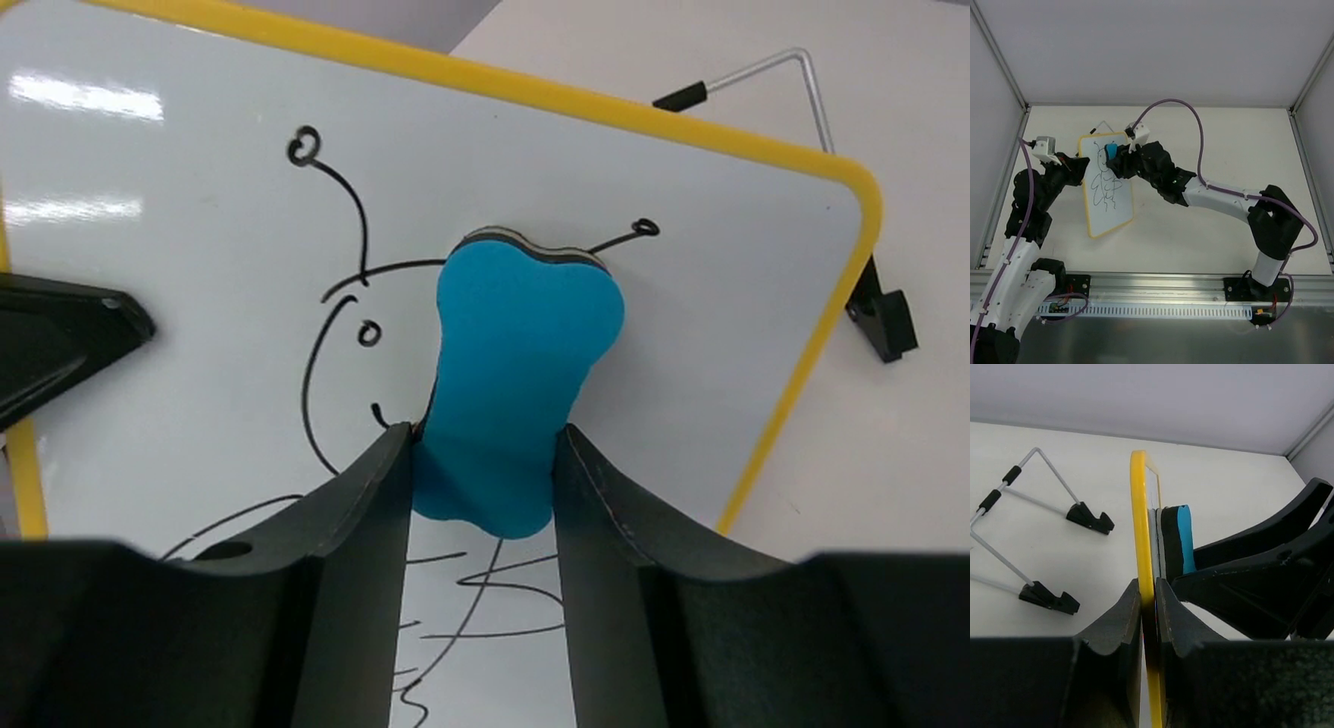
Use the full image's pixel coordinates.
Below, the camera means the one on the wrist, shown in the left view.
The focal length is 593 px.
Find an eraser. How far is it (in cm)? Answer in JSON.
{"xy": [515, 372], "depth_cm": 13.2}
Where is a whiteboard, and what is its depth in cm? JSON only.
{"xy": [167, 228], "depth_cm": 12.4}
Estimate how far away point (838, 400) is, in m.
0.313
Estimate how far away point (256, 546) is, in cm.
7.7
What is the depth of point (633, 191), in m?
0.138
